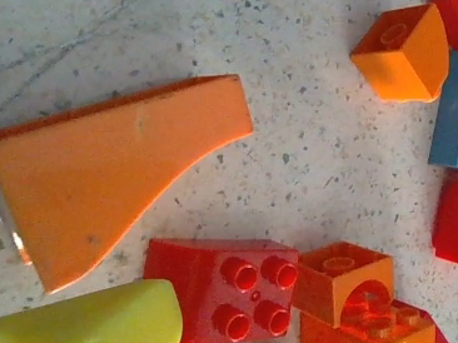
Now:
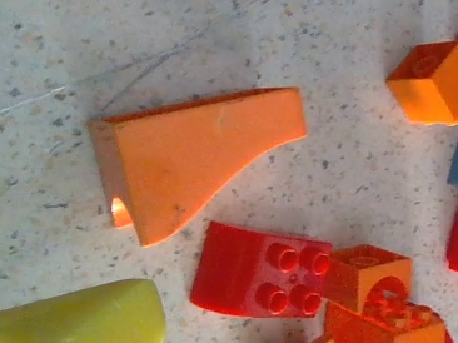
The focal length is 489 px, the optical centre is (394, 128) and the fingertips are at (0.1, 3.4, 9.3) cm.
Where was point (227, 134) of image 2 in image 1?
[152, 139]
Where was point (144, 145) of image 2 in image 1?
[38, 165]
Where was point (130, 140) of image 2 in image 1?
[18, 160]
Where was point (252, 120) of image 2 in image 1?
[183, 119]
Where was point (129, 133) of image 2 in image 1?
[15, 151]
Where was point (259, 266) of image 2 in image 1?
[213, 286]
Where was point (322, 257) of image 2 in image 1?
[287, 268]
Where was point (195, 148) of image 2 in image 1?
[111, 160]
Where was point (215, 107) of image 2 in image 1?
[131, 107]
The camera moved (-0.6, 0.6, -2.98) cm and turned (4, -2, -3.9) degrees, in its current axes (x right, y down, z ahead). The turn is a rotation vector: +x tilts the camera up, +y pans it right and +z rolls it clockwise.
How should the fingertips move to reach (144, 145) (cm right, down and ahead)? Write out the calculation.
Same point in image 1: (38, 165)
Lens distortion: small
With the camera's turn undone = (38, 165) rotated by (-4, 2, 3.9) degrees = (59, 175)
Shift in x = 59 − 144 = -85 px
Pixels from centre = 59 − 394 = -335 px
Depth = (focal length × move right − pixels from centre × move ahead) / shift = (489 × (-0.6) − (-335) × (-2.98)) / (-85) = (-293.4 − 998.3) / (-85) = -1291.7 / (-85) = 15.2 cm
Right of the camera = (x − centre x) × depth / focal length = (144 − 394) × 15.2 / 489 = -7.8 cm
Down from the camera = (y − centre y) × depth / focal length = (145 − 128) × 15.2 / 489 = 0.5 cm
From the fingertips = (right, down, depth) − fingertips = (-7.8, 0.5, 15.2) − (0.1, 3.4, 9.3) = (-7.9, -2.9, 5.9) cm
If I closed now, would that point be between the fingertips? no
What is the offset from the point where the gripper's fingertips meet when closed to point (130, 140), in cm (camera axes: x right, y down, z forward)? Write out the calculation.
Same point in image 1: (18, 160)
Lens distortion: small
With the camera's turn undone = (18, 160) rotated by (-4, 2, 3.9) degrees = (40, 169)
Shift in x = 40 − 130 = -90 px
Pixels from centre = 40 − 394 = -354 px
Depth = (focal length × move right − pixels from centre × move ahead) / shift = (489 × (-0.6) − (-354) × (-2.98)) / (-90) = (-293.4 − 1054.92) / (-90) = -1348.32 / (-90) = 15.0 cm
Right of the camera = (x − centre x) × depth / focal length = (130 − 394) × 15.0 / 489 = -8.1 cm
Down from the camera = (y − centre y) × depth / focal length = (140 − 128) × 15.0 / 489 = 0.4 cm
From the fingertips = (right, down, depth) − fingertips = (-8.1, 0.4, 15.0) − (0.1, 3.4, 9.3) = (-8.2, -3.0, 5.7) cm
If I closed now, would that point be between the fingertips? no
